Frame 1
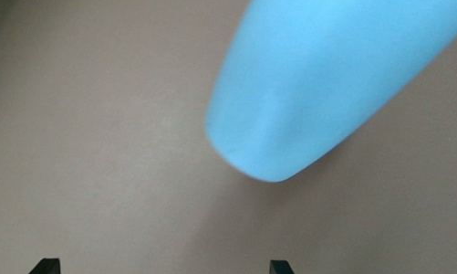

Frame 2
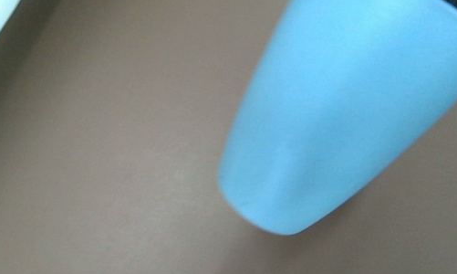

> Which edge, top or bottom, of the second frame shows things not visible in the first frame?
top
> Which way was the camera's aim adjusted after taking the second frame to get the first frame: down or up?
down
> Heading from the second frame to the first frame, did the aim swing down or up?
down
